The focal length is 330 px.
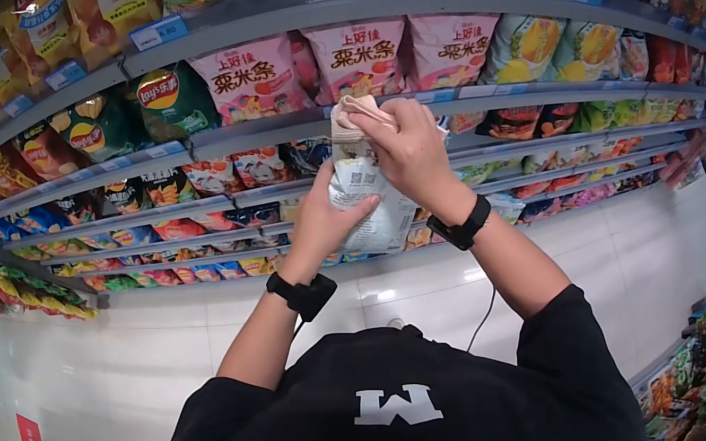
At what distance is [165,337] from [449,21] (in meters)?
1.876

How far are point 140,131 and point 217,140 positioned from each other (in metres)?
0.173

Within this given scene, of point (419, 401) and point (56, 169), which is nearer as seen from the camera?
point (419, 401)

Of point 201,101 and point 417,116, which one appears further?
point 201,101

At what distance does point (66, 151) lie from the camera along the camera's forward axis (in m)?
0.470

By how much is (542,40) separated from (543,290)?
423mm

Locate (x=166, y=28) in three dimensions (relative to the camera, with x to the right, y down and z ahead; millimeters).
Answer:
(-237, -241, 311)

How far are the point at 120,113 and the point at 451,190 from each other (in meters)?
0.597

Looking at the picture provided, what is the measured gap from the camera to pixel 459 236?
40.3 cm

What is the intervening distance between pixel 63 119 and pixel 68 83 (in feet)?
0.364

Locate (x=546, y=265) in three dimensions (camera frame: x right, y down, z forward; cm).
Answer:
(25.2, 6.3, 36.7)

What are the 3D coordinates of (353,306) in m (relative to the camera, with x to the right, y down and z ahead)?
(0.003, 0.440, 1.625)

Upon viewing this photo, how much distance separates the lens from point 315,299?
17.80 inches

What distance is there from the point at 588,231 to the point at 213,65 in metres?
2.065

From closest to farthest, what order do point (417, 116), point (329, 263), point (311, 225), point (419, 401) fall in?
point (419, 401) < point (417, 116) < point (311, 225) < point (329, 263)

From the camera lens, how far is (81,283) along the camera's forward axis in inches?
52.22

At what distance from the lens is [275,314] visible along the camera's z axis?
39.6 centimetres

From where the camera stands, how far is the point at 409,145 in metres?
0.353

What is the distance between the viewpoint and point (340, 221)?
42.6cm

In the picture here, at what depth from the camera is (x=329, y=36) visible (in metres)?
0.414

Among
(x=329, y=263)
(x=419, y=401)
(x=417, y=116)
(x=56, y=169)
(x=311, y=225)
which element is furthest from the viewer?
(x=329, y=263)

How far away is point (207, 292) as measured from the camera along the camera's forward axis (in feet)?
4.801
